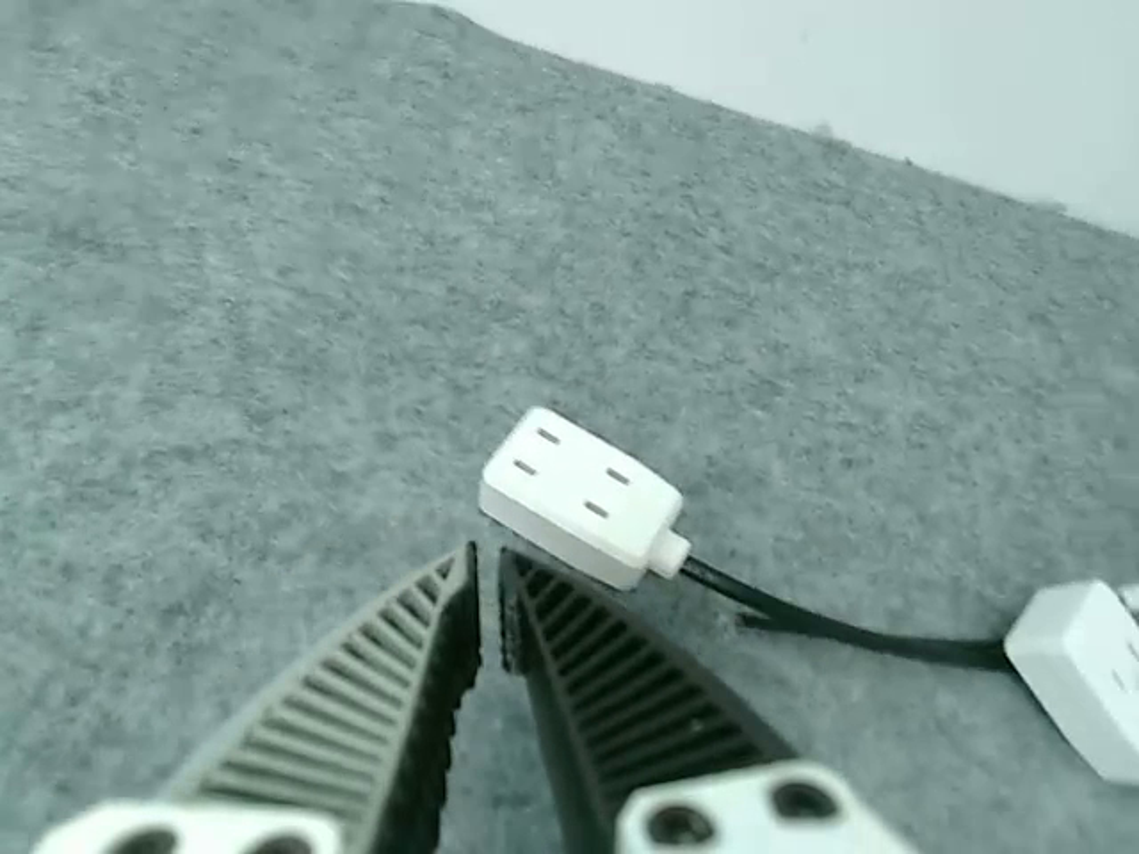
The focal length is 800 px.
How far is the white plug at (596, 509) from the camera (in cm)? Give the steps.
True size ≈ 5.7 cm
Edge pixels: (498, 450), (683, 561)
Size in the image = √((683 - 498)² + (561 - 450)²) = 216 px
Distance from the camera = focal length × true size / size in the image = 800 × 5.7 / 216 = 21.1 cm
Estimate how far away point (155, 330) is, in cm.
23.2
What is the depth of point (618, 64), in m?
0.376
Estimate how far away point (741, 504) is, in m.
0.246
